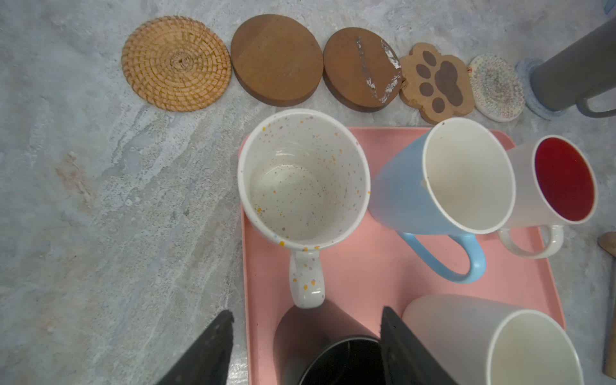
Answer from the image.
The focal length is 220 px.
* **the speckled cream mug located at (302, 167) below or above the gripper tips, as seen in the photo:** above
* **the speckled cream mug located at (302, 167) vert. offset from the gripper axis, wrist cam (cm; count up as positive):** +1.0
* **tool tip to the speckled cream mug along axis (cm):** 15.4
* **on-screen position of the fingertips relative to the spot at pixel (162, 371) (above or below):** above
